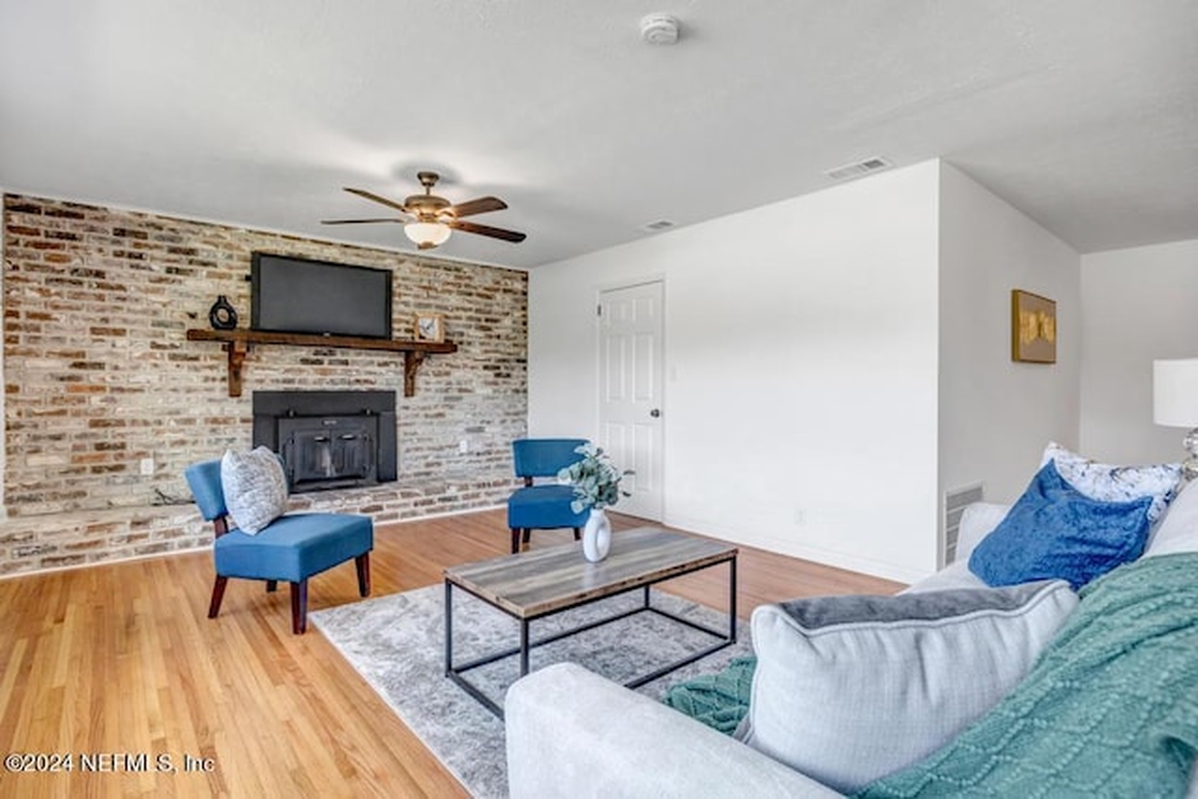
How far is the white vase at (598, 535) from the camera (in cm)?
257.2
